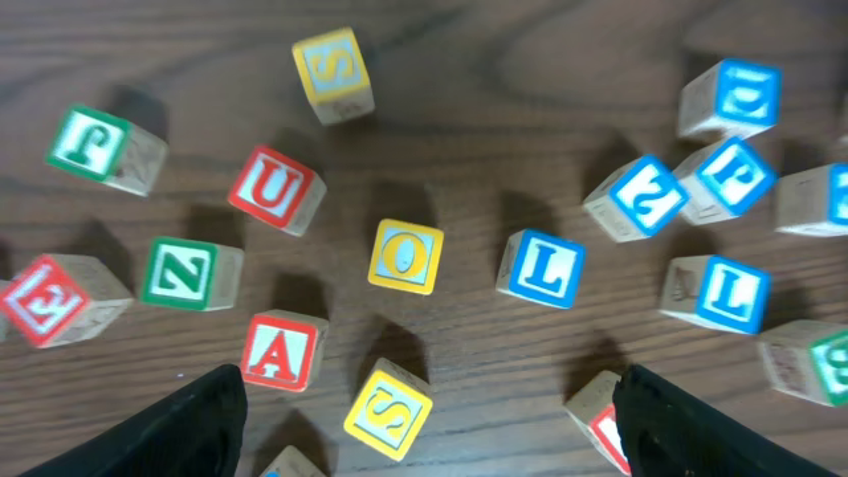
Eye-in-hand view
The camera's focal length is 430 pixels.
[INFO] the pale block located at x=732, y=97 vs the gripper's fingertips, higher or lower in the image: Higher
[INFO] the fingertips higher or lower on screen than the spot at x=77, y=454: Higher
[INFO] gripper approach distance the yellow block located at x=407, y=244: 4.0in
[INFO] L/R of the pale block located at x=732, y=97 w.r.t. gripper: Right
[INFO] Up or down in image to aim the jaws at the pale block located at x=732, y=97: Up
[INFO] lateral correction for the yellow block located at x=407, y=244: 0.3in left
